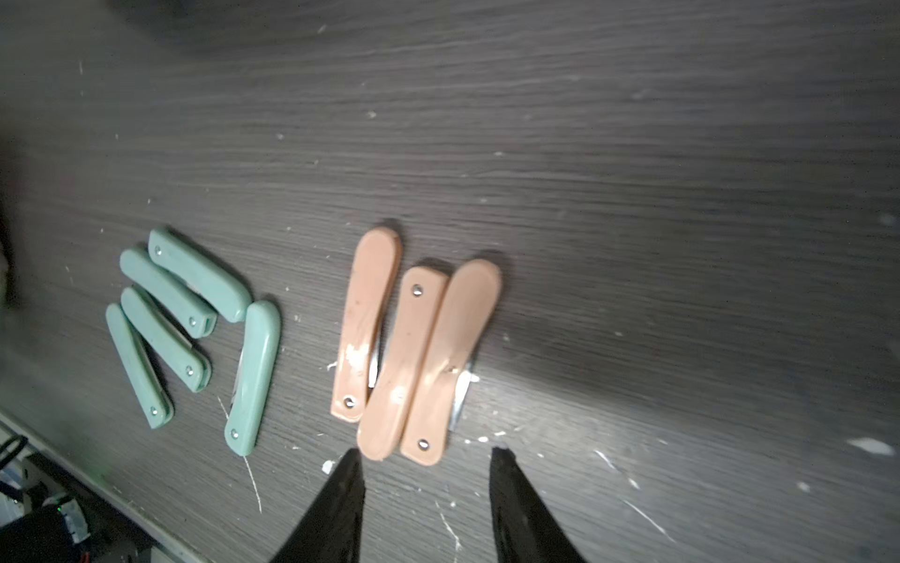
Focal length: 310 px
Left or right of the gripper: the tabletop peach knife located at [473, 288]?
right
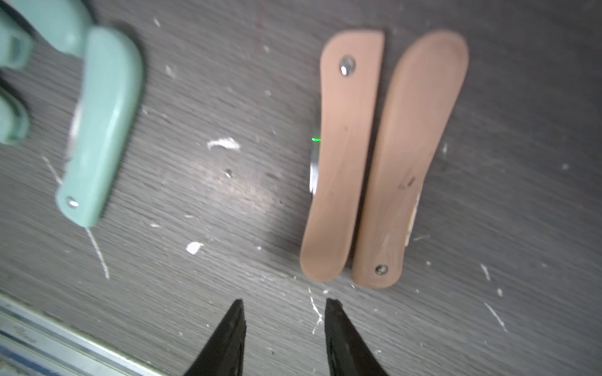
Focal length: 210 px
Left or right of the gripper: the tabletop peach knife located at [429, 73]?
right
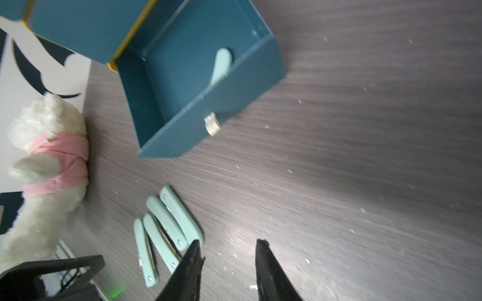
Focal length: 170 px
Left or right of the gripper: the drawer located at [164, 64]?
left
